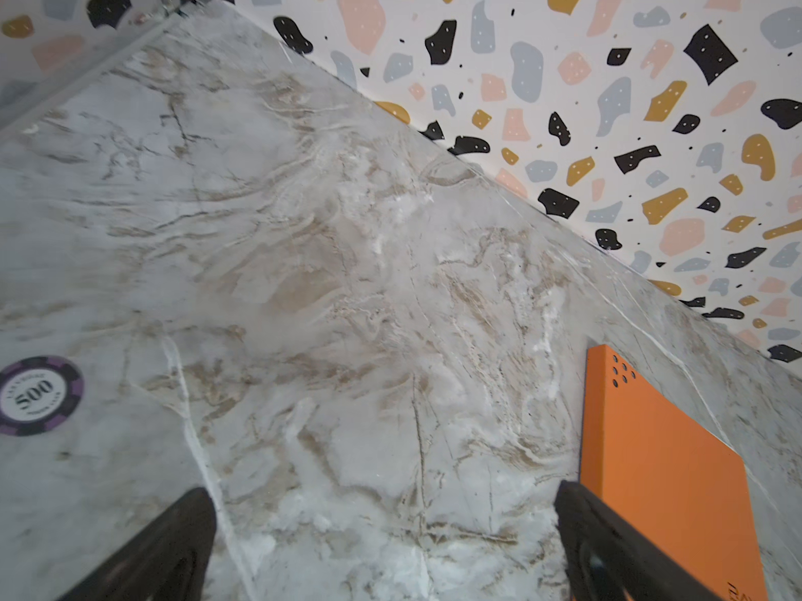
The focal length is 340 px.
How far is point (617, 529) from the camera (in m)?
0.073
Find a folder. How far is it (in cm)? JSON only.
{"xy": [667, 483], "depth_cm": 33.9}
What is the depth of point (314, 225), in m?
0.307
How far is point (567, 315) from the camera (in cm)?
40.0
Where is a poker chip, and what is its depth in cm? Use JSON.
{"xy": [33, 395], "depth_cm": 18.5}
